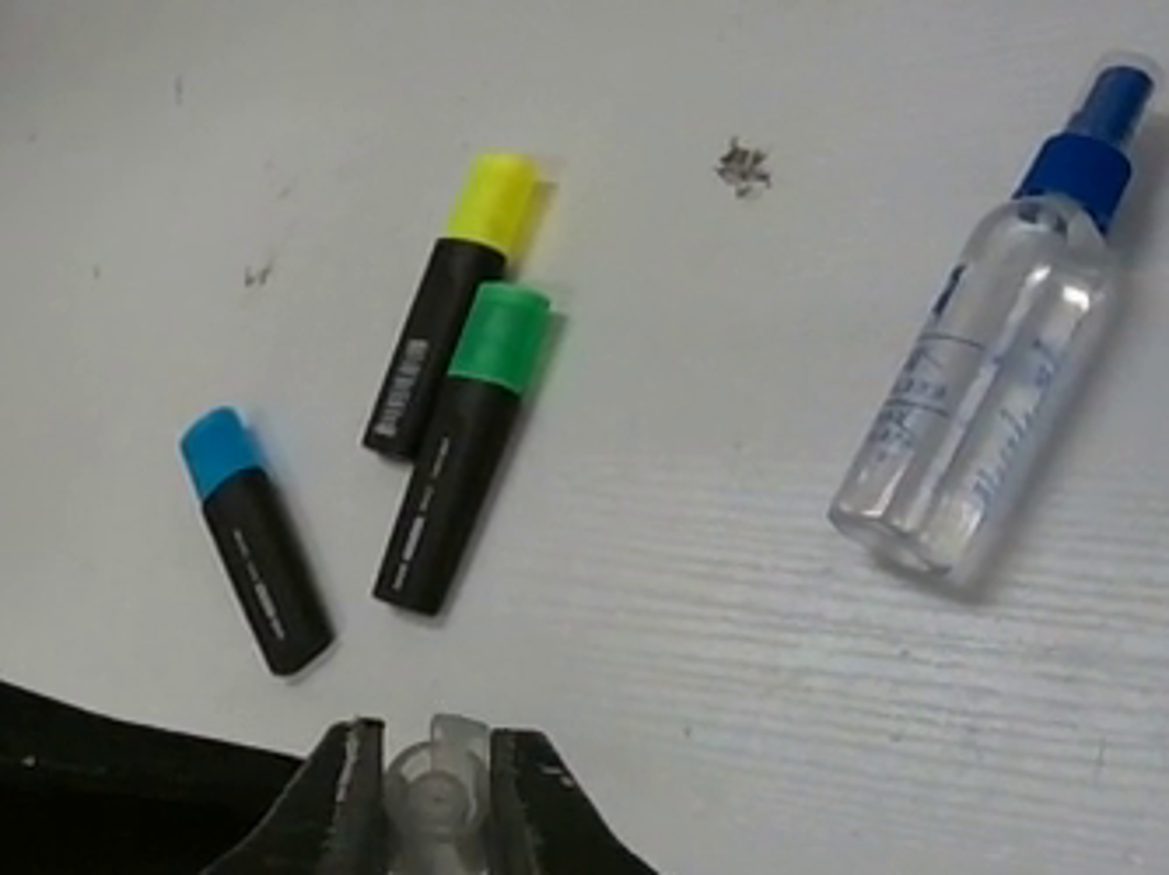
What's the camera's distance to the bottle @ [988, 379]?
31.4 cm
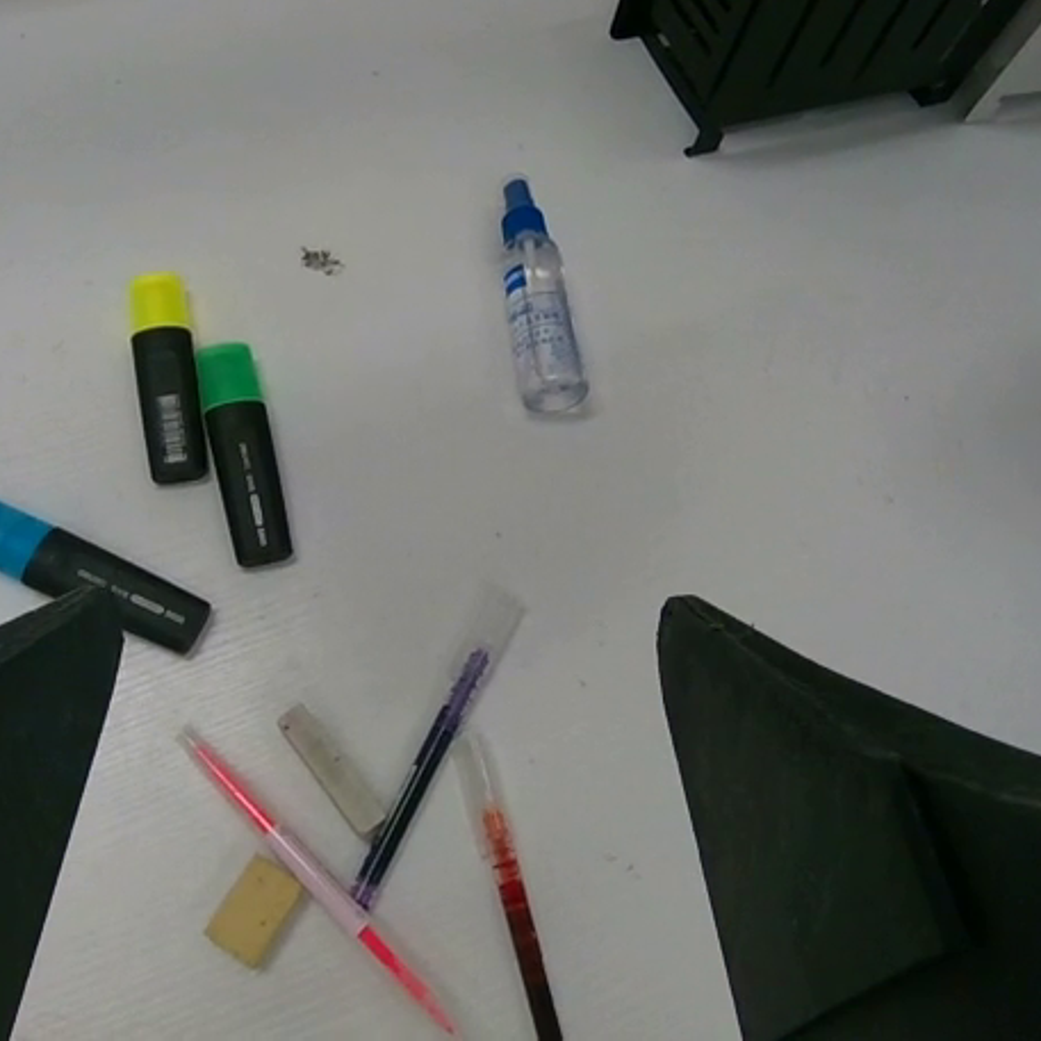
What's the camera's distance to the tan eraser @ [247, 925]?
31.3 cm
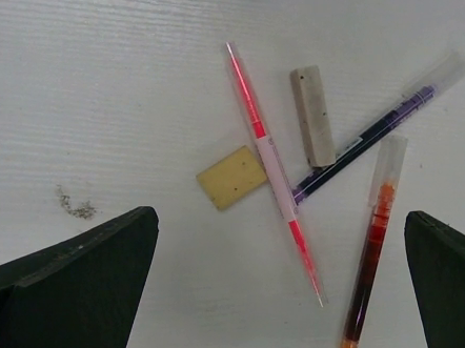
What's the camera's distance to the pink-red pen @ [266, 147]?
22.0 cm
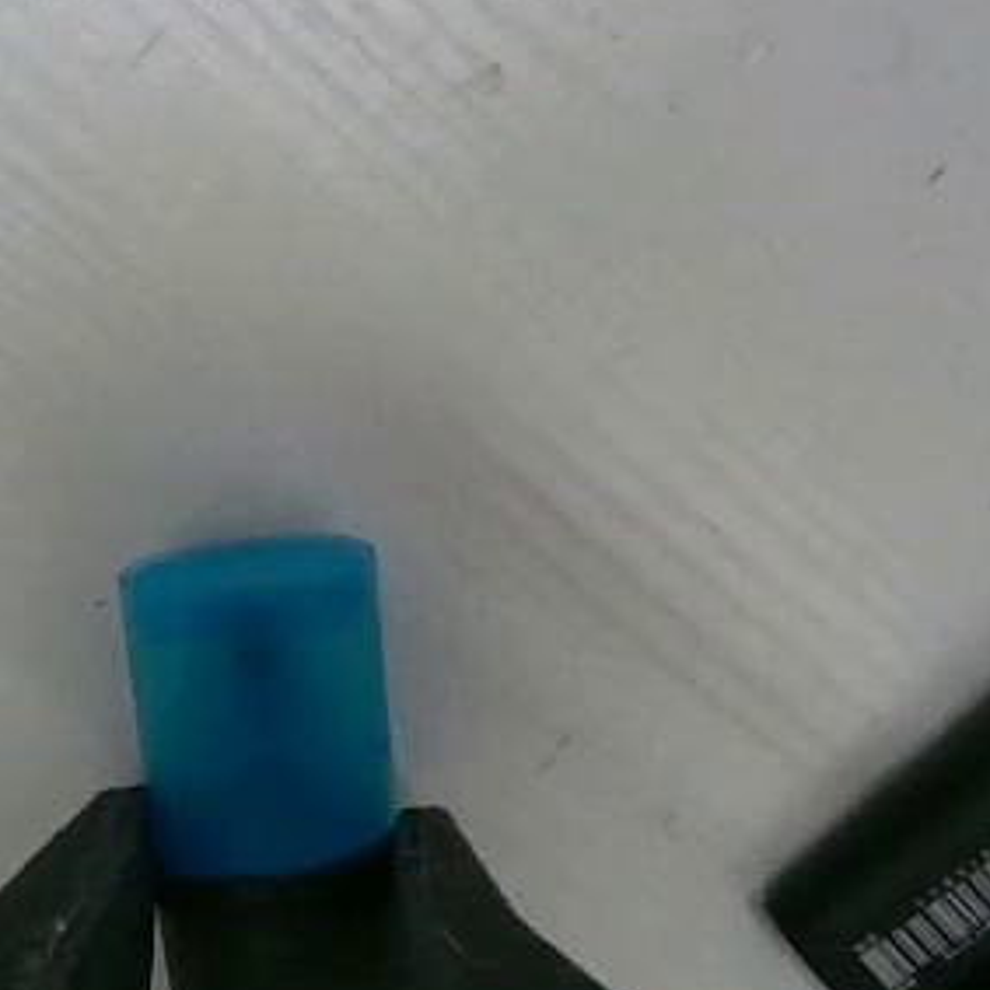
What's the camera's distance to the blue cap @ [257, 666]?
13.1 cm
